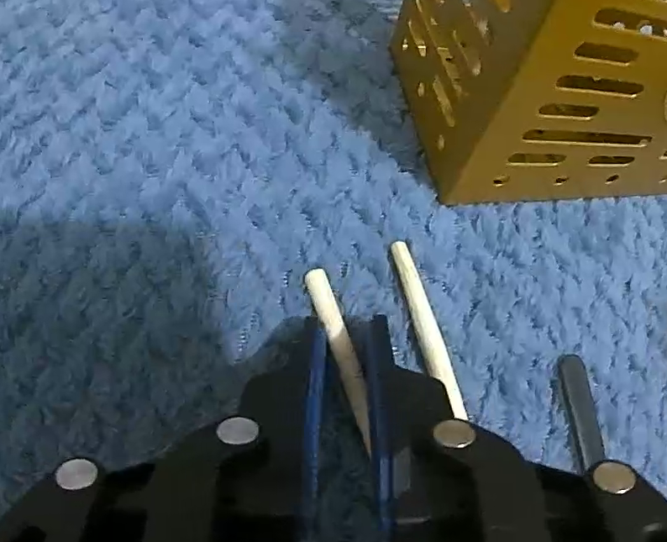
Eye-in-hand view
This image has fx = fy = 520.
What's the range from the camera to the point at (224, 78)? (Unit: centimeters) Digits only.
16.4
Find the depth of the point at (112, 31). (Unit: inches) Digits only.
6.6
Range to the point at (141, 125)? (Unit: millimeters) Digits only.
151
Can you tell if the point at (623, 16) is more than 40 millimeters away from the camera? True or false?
True
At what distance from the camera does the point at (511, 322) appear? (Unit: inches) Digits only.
5.6
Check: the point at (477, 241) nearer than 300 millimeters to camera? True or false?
True
